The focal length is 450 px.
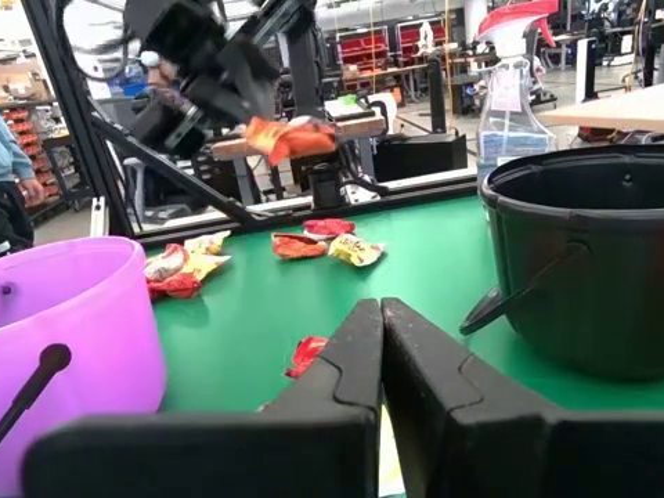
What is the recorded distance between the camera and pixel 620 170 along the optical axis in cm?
37.9

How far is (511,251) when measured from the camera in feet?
1.039

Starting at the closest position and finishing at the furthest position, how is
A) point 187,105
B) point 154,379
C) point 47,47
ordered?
1. point 154,379
2. point 187,105
3. point 47,47

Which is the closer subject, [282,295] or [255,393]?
[255,393]

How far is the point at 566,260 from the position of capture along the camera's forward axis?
0.280 m

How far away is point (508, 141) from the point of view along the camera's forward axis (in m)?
0.593

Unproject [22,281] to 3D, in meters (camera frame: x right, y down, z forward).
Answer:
(-0.265, 0.028, 0.383)

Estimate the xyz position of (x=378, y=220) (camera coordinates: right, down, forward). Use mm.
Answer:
(73, -45, 711)

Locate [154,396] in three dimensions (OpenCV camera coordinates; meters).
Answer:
(-0.136, 0.113, 0.344)

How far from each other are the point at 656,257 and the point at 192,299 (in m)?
0.470

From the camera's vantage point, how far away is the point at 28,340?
0.251m

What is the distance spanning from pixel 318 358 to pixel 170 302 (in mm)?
524

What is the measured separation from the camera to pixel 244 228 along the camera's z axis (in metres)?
0.758

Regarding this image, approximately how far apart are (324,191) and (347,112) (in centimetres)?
152.3

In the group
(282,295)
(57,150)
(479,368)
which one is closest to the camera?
(479,368)

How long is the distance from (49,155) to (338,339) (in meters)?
5.538

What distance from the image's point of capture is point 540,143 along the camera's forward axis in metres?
0.584

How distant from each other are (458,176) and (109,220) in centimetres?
60.4

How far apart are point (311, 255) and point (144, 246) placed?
324 mm

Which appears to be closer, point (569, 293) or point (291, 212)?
point (569, 293)

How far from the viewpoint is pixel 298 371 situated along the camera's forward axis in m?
0.360

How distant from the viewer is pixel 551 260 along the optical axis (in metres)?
0.291

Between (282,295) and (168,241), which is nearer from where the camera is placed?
(282,295)
